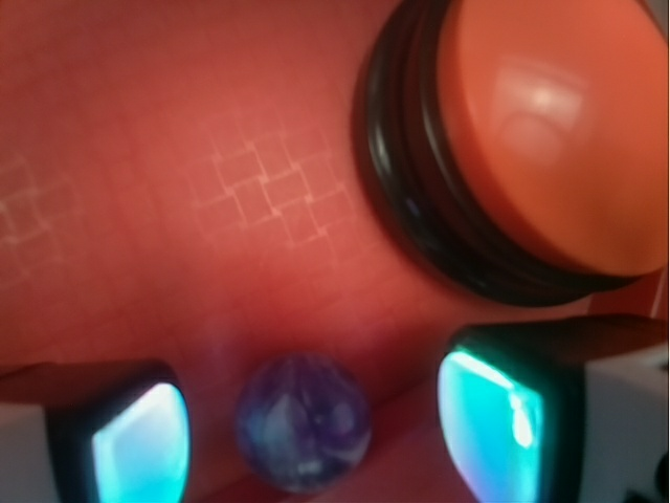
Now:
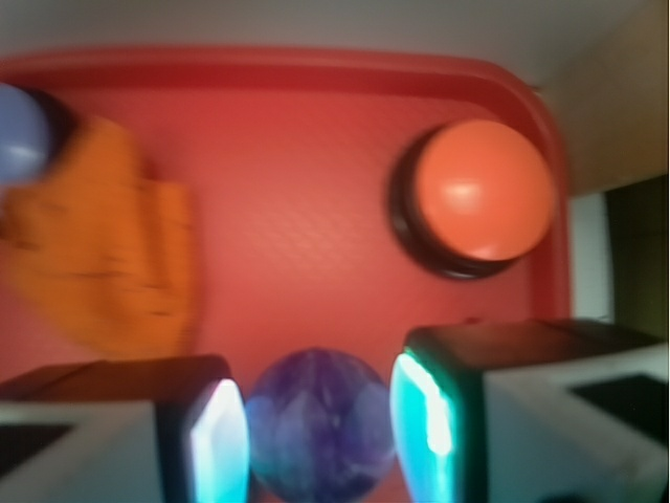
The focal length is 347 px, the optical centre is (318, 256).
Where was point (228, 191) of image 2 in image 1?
out of view
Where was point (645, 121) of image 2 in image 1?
out of view
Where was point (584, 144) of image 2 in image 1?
out of view
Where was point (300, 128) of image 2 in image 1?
out of view
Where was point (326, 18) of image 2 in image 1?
out of view
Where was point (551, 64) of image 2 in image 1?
out of view
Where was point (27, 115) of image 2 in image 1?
out of view
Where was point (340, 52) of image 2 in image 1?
out of view
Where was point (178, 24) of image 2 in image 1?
out of view
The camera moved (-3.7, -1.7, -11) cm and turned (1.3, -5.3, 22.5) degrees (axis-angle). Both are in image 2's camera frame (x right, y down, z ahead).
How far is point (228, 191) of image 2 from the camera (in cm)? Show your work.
In image 1: out of view, so can't triangulate
Depth: about 18.9 cm
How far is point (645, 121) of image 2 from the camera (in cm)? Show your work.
In image 1: out of view, so can't triangulate
Depth: about 13.9 cm
